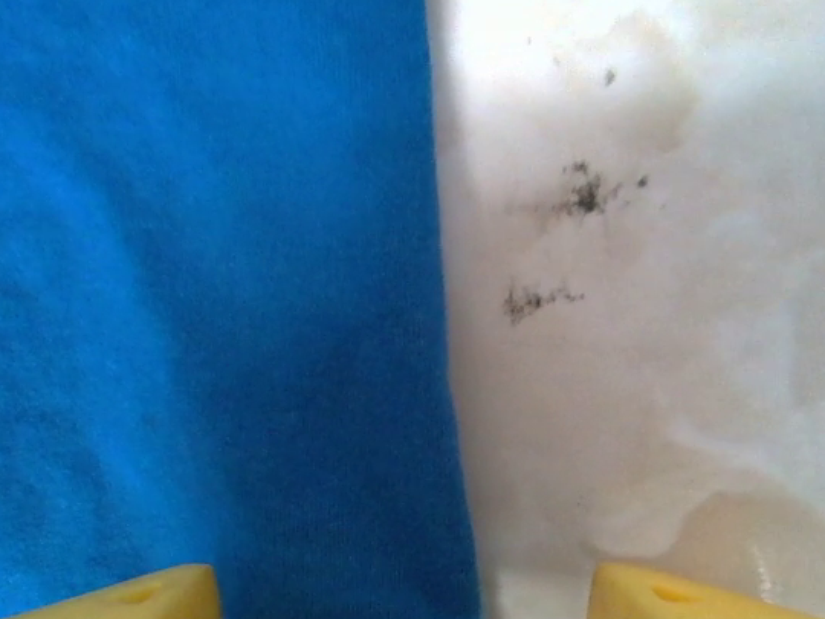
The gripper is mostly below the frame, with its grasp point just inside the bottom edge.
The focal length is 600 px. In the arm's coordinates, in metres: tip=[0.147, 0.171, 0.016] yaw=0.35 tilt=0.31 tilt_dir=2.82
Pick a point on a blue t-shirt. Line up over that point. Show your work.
Blue t-shirt: pixel (177, 295)
Going straight down, the gripper lands at: (408, 584)
Offset right in the picture ≈ -0.037 m
Offset up in the picture ≈ 0.045 m
Picture right, in the arm's axes = (cos(yaw), sin(yaw)) = (cos(0.35), sin(0.35)) = (0.939, 0.343)
Picture up, in the arm's axes = (-sin(yaw), cos(yaw)) = (-0.343, 0.939)
Move = offset right × picture right + offset up × picture up = -0.037 × (0.939, 0.343) + 0.045 × (-0.343, 0.939) = (-0.050, 0.030) m
Goal = tip + move = (0.147, 0.171) + (-0.050, 0.030) = (0.097, 0.201) m
Distance to move = √((-0.050)² + 0.030²) = 0.058 m
Lined up before the move (within 0.02 m)? 0.058 ≥ 0.02, so no
